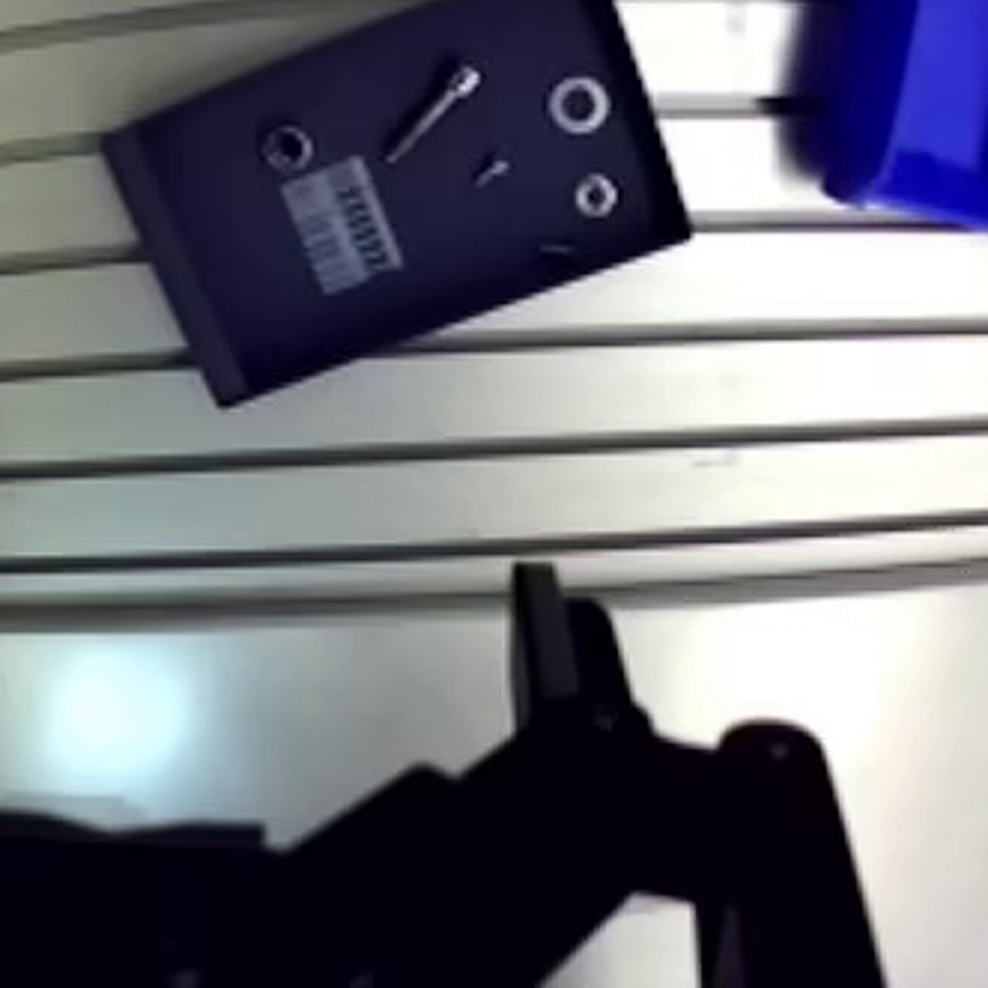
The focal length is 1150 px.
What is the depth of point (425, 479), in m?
0.521
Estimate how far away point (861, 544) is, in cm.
53.3
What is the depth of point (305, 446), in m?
0.514
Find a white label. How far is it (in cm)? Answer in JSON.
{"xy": [329, 198], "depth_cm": 46.5}
